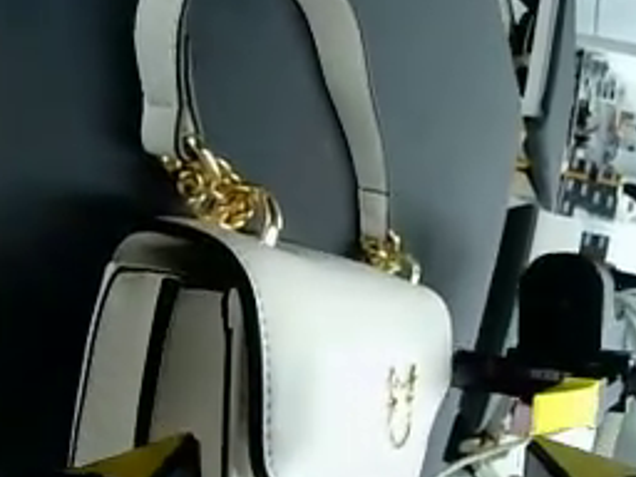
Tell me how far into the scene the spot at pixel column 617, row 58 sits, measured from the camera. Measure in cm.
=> 457.0 cm
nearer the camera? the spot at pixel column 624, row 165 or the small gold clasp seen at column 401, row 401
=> the small gold clasp seen at column 401, row 401
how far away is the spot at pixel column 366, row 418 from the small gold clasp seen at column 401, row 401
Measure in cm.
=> 3.5 cm
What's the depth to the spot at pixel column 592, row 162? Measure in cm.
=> 491.3 cm
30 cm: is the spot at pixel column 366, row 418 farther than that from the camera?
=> no
